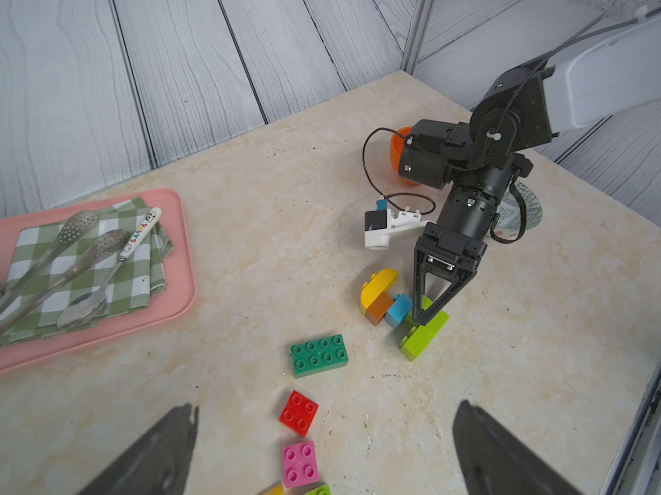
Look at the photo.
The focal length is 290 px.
[request] Depth estimate for the spoon at 137,236, please. A rough figure will do.
[reply] 0.39 m
[request] Depth estimate for the pink tray at 179,263, please. A rough figure will do.
[reply] 0.39 m
[request] Give the lateral move that would center the gripper on the spoon at 137,236. A rough figure will do.
[reply] 0.24 m left
[request] Give me the side offset to the pink tray at 179,263, measured from the fingertips. A rough figure will do.
[reply] 0.19 m left
